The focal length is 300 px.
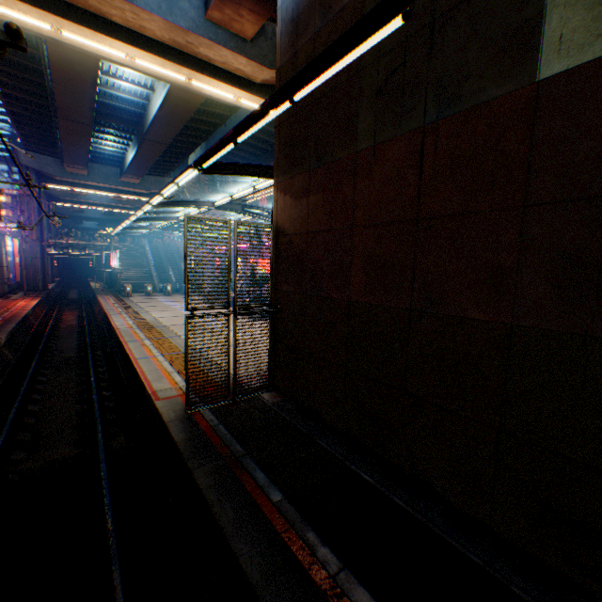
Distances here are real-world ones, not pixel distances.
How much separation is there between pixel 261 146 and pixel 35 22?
19647 mm

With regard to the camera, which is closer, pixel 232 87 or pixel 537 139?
pixel 537 139

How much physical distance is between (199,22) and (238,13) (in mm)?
1636

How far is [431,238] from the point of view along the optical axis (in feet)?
15.9

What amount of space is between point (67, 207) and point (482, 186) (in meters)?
80.5

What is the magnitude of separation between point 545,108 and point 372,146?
273cm

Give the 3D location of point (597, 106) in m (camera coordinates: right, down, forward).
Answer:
(3.22, -2.10, 3.26)

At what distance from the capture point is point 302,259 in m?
7.68

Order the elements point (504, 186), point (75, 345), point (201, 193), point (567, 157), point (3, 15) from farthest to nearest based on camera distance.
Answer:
1. point (201, 193)
2. point (75, 345)
3. point (3, 15)
4. point (504, 186)
5. point (567, 157)

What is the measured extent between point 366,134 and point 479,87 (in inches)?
81.4

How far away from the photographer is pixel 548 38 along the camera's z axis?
3570 millimetres

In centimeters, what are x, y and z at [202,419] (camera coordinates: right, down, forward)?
(-237, 285, 726)

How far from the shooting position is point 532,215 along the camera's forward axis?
12.3ft

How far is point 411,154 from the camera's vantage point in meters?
5.08

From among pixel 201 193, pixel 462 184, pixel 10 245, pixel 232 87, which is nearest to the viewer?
pixel 462 184

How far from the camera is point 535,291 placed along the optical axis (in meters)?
3.77

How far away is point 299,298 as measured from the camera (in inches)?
309

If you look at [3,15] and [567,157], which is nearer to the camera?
[567,157]

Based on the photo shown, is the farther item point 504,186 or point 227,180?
point 227,180

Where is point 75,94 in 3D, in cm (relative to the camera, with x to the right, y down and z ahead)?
(-1395, -1279, 1864)

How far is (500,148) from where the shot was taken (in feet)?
13.2

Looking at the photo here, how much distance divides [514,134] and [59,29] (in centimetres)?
1638

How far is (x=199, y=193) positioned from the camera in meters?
43.6
